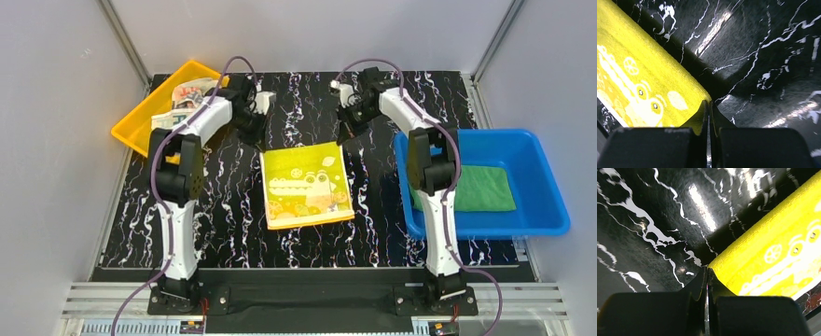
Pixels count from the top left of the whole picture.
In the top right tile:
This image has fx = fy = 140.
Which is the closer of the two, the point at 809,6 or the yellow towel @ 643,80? The point at 809,6.
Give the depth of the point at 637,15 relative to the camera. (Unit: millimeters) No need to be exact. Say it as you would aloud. One hundred ninety millimetres.
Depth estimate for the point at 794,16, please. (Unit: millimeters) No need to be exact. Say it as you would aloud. One hundred twelve millimetres.
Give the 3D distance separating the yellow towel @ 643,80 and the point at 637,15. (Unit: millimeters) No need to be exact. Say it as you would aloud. Ninety-two millimetres.
